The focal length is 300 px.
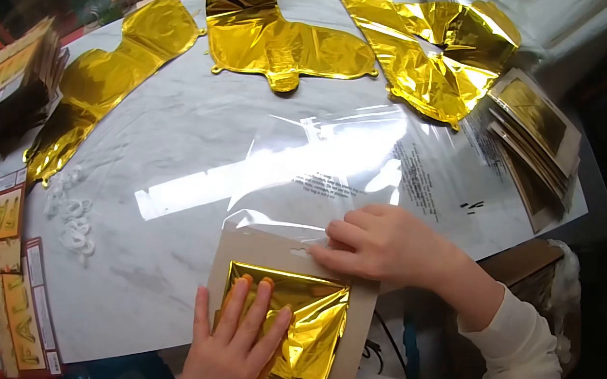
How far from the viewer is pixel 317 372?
262 mm

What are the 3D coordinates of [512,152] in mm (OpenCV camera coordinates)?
(344, -80, 412)

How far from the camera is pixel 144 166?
0.36 m

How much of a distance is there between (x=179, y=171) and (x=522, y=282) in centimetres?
93.2

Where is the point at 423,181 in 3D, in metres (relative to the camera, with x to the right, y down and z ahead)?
(0.164, -0.016, 0.389)

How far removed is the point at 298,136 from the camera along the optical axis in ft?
1.28

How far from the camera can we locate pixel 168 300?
0.31 metres

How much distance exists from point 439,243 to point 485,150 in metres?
0.24

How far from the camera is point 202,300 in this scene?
12.11 inches

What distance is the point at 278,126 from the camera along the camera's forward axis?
391mm

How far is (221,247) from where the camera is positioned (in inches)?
13.32

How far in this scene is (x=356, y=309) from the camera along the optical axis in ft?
0.99

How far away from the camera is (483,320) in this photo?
260 mm

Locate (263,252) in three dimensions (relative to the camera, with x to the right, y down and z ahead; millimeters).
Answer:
(-46, 73, 340)
